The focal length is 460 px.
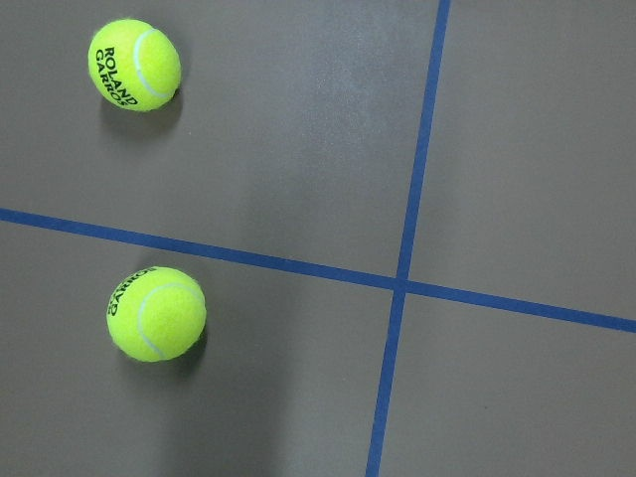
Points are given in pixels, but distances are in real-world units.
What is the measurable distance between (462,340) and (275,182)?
0.202 meters

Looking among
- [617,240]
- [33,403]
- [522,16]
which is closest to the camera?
[33,403]

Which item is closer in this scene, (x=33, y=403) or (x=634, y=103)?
(x=33, y=403)

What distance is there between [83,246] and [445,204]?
0.304 metres

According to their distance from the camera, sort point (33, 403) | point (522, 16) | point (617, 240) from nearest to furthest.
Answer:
point (33, 403)
point (617, 240)
point (522, 16)

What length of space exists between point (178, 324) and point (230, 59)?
0.234 meters

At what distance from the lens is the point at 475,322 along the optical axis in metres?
0.376

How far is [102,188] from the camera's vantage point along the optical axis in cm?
38.6

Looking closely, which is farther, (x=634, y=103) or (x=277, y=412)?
(x=634, y=103)

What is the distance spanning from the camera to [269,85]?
0.400 meters

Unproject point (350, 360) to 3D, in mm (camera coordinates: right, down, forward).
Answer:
(26, 100, 370)

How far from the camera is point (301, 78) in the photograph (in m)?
0.402

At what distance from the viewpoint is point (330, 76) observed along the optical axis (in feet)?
1.321

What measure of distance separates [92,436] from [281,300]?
181 millimetres

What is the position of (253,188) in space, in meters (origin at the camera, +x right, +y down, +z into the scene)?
(-0.054, -0.041, 0.388)

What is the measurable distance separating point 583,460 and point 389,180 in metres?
0.273

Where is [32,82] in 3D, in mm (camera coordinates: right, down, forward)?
(-249, -134, 398)

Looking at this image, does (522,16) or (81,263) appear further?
(522,16)

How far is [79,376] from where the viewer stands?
365mm

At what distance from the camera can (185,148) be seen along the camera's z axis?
39.1cm

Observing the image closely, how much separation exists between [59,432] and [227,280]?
0.577ft

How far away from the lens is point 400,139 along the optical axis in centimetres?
39.6

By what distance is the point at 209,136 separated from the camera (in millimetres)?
393
